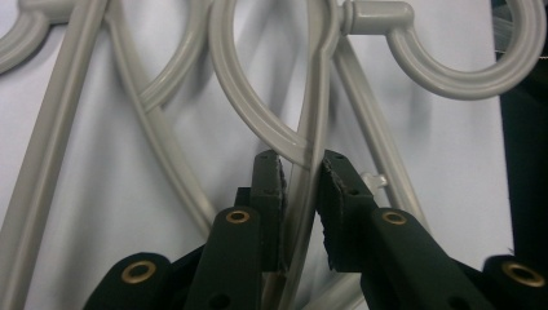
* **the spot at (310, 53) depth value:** 9.8 cm
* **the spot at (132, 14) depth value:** 13.9 cm
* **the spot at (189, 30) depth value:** 11.2 cm
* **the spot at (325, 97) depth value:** 9.3 cm
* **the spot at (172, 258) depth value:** 10.2 cm
